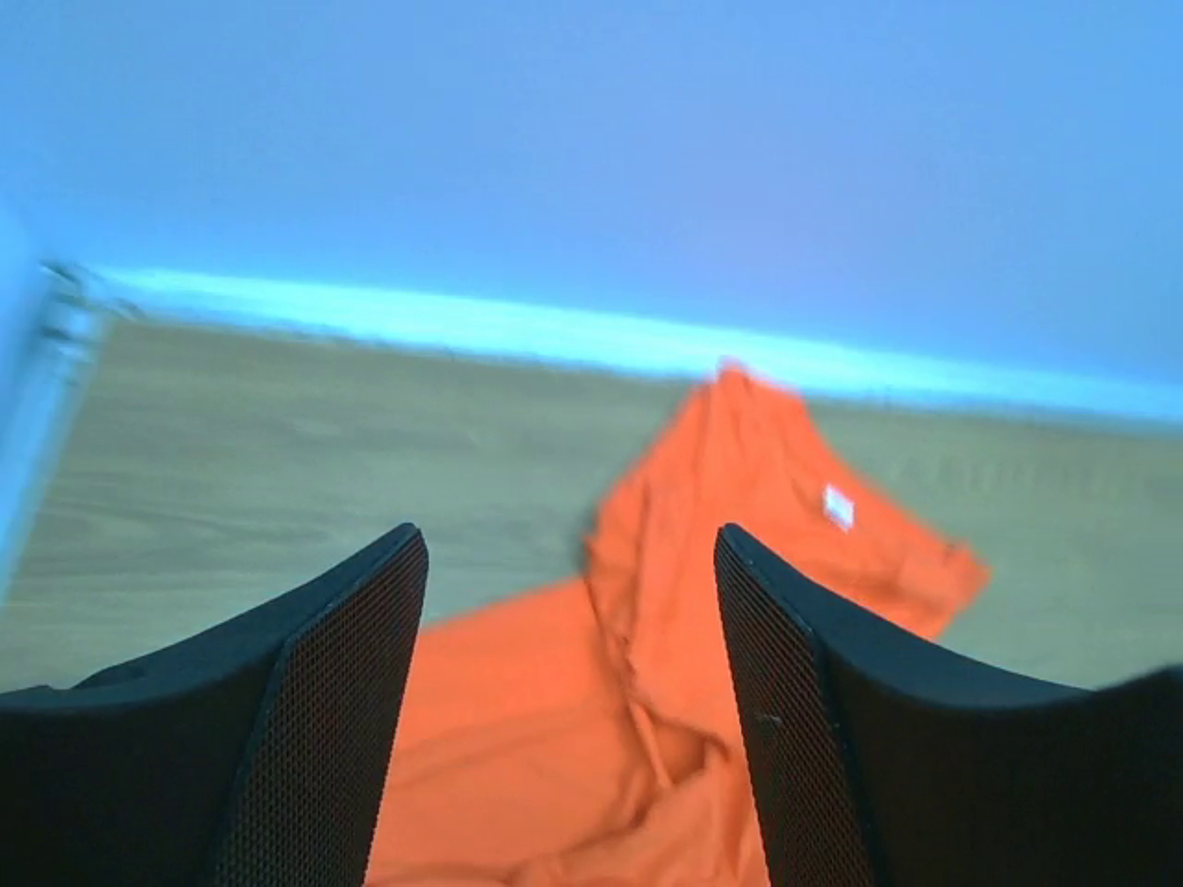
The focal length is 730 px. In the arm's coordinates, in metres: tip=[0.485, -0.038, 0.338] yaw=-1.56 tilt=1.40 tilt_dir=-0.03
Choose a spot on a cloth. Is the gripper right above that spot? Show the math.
Cloth: at (568, 747)
Spot straight below the gripper: (469, 739)
Error right in the image ≈ 0.059 m
Error up in the image ≈ -0.004 m
Image right, in the arm's axes = (cos(yaw), sin(yaw)) = (cos(-1.56), sin(-1.56)) = (0.011, -1.000)
Image up, in the arm's axes = (-sin(yaw), cos(yaw)) = (1.000, 0.011)
Move = error right × image right + error up × image up = 0.059 × (0.011, -1.000) + (-0.004) × (1.000, 0.011) = (-0.003, -0.059) m
Target = tip + move = (0.485, -0.038) + (-0.003, -0.059) = (0.482, -0.097) m
Distance to move = √((-0.003)² + (-0.059)²) = 0.059 m
Lined up (within 0.02 m)? 0.059 ≥ 0.02, so no
